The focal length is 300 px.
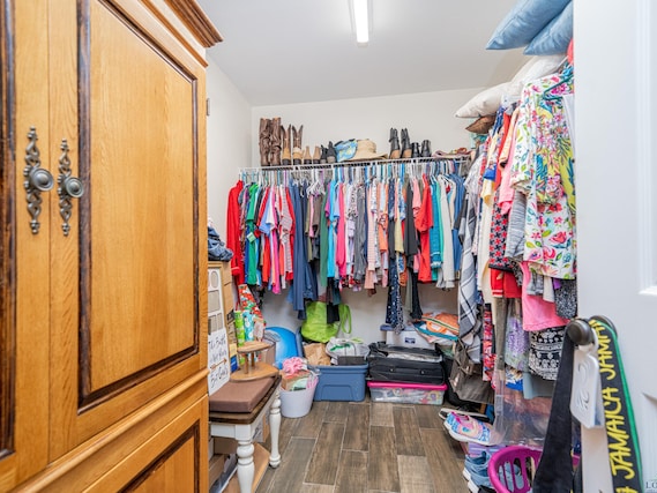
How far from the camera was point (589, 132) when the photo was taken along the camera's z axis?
0.56 m

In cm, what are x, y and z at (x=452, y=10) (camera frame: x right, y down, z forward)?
(72, -138, 174)

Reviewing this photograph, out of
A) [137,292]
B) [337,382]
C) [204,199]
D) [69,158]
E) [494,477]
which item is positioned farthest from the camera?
[337,382]

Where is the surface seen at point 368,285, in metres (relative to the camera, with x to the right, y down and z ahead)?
(0.31, 0.30, 2.27)

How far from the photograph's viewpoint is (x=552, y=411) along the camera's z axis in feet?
1.98

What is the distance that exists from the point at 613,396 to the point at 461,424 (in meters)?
1.51

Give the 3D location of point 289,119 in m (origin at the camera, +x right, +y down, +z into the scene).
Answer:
(-0.38, -1.23, 2.89)

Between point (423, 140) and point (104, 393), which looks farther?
point (423, 140)

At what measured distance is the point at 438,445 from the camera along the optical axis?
5.88ft

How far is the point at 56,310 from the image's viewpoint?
45cm

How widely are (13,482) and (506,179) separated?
4.62 ft

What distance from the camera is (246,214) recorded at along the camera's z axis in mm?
2375

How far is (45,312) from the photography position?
17.0 inches

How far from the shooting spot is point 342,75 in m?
2.40

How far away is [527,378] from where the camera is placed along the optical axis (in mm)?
1179

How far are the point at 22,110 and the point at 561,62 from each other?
1587 millimetres

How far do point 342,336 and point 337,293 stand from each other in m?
0.53

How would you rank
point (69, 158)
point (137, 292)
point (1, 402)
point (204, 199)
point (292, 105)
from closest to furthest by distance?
point (1, 402) < point (69, 158) < point (137, 292) < point (204, 199) < point (292, 105)

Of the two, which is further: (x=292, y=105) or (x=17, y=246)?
(x=292, y=105)

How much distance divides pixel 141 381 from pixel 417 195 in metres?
2.04

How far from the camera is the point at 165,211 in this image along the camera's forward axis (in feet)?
2.27

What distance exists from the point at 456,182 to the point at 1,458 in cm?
240

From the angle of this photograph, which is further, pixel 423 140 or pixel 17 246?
pixel 423 140
